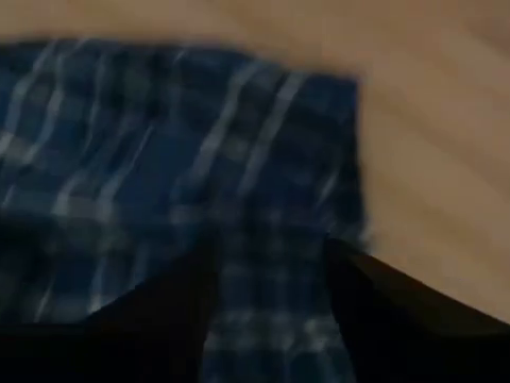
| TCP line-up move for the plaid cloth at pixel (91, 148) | left by 0.090 m; up by 0.013 m |
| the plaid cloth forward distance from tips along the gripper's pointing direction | 0.086 m |
